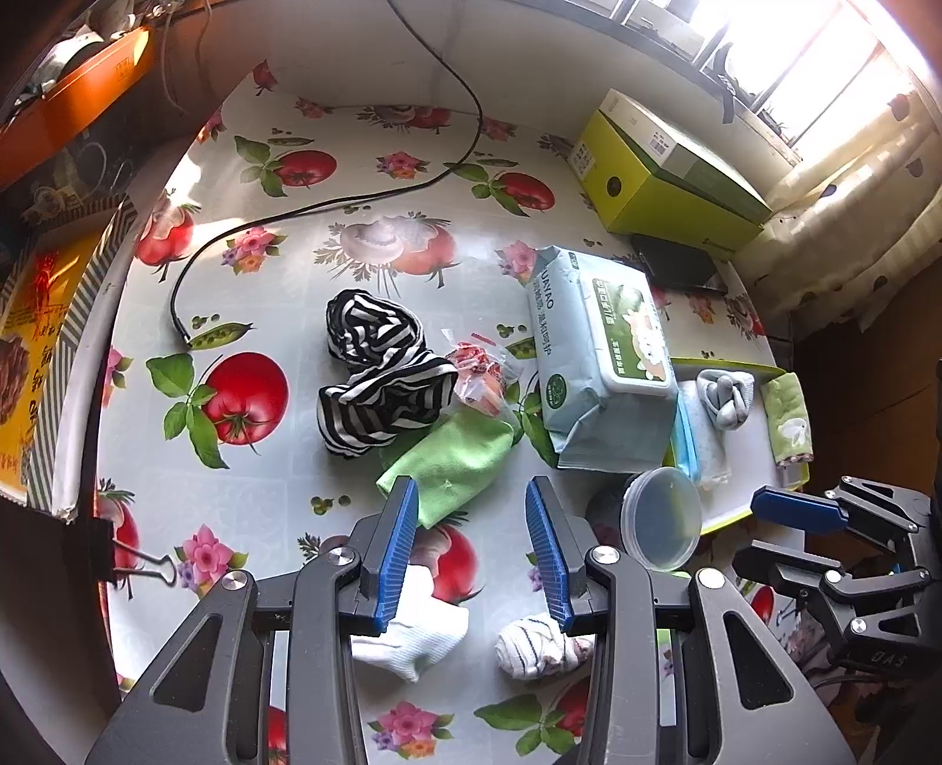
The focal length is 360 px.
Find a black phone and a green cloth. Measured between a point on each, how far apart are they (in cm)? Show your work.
Black phone: pixel (672, 266), depth: about 37.3 cm
Green cloth: pixel (463, 455), depth: about 22.4 cm
Difference across the image: about 31.9 cm
Depth difference = 37.3 - 22.4 = 14.9 cm
Distance = sqrt(difference across the image^2 + depth difference^2) = sqrt(31.9^2 + 14.9^2) = 35.2 cm
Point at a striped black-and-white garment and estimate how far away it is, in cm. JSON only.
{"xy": [397, 389], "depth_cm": 21.6}
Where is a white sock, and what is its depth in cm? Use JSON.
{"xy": [427, 625], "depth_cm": 17.1}
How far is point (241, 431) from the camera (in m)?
0.210
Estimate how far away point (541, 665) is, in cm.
17.1
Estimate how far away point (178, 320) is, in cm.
21.1
